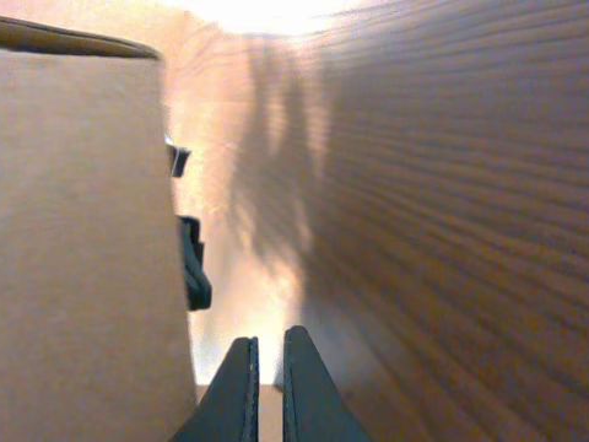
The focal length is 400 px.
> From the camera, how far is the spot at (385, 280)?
Around 20.7 cm.
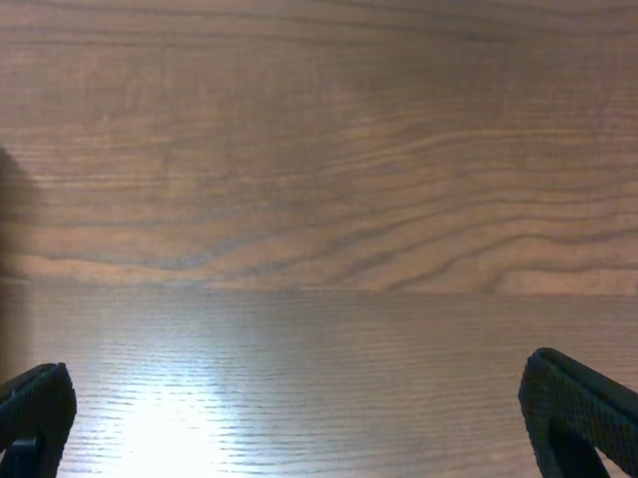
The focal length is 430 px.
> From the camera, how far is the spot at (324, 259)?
Around 33.3 cm.
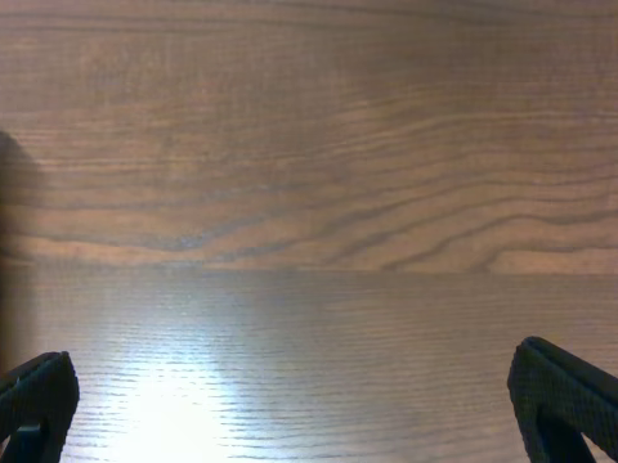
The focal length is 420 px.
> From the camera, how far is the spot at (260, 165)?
Around 33.2 cm.
